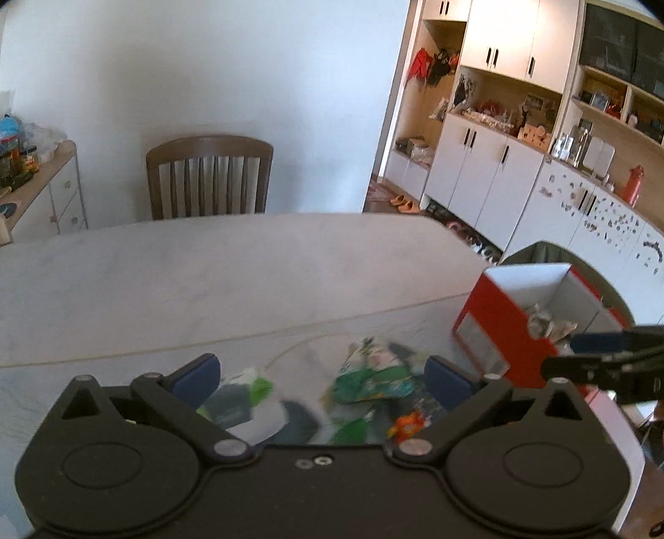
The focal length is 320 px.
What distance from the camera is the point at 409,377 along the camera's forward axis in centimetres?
30.3

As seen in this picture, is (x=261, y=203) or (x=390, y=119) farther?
(x=390, y=119)

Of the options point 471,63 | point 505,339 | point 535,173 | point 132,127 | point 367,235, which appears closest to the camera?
point 505,339

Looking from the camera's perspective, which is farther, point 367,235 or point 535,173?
point 535,173

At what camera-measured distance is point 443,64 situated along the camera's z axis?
2.472m

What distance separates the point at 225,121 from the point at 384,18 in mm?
786

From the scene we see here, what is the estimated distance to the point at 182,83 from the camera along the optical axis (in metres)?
0.870

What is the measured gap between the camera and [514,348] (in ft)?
1.028

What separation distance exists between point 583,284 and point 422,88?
2949mm

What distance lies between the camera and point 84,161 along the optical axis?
2.753 feet

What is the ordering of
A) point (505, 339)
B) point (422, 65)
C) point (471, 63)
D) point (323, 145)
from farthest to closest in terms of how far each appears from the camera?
point (422, 65)
point (471, 63)
point (323, 145)
point (505, 339)

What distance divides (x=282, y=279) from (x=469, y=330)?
0.269 metres

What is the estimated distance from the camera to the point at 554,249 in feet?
2.527

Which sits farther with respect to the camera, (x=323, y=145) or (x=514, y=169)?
(x=514, y=169)

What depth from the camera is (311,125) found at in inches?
46.96

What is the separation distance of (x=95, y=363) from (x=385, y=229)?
0.562 metres

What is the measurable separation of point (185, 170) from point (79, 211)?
1.469 feet

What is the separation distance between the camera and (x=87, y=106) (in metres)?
0.731

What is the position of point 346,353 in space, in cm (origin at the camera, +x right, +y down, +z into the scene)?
(1.7, 9.8, 35.9)

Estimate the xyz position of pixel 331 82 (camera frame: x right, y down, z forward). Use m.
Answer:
(0.000, -0.751, 1.102)

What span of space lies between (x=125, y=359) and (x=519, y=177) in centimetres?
230.8

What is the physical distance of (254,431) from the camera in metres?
0.242

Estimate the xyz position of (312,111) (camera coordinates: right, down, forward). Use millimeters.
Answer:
(-75, -637, 1152)
